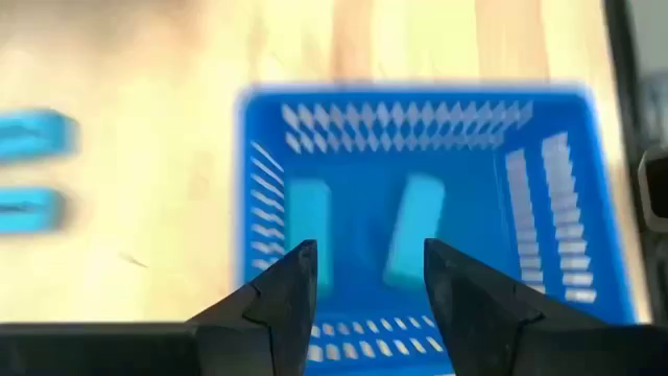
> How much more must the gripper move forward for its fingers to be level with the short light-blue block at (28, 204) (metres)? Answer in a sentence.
Ignoring sideways offset, the short light-blue block at (28, 204) is ahead of the fingertips along the tool axis by 0.055 m.
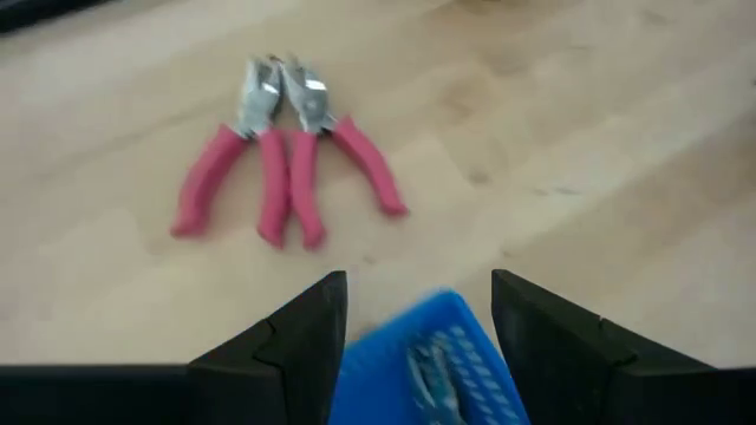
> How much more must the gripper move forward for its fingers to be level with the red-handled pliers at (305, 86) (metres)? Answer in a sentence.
Ignoring sideways offset, the red-handled pliers at (305, 86) are ahead of the fingertips along the tool axis by 0.170 m.
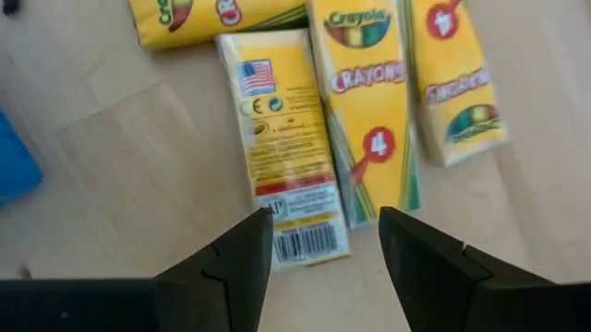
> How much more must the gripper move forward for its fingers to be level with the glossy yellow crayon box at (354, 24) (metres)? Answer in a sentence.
Ignoring sideways offset, the glossy yellow crayon box at (354, 24) is ahead of the fingertips along the tool axis by 0.037 m.
